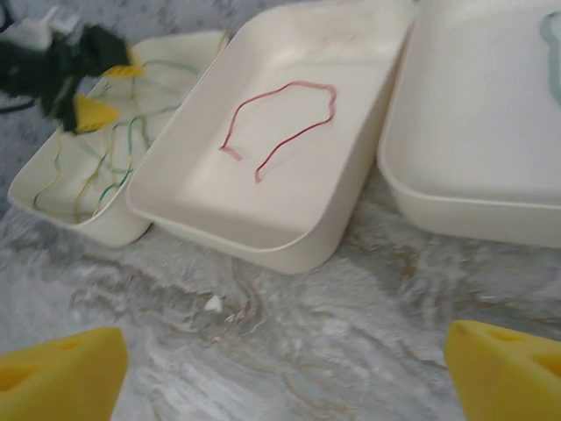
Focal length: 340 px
<question>How far is the tray located at (283,223) beyond where the jaws currently end, along the gripper axis (mm)? A rough figure will do. Leave out the unit.</question>
<answer>268</answer>
<question>If the jaws kept going straight ahead, would they pass within 43 mm of the tray located at (283,223)?</question>
<answer>nope</answer>
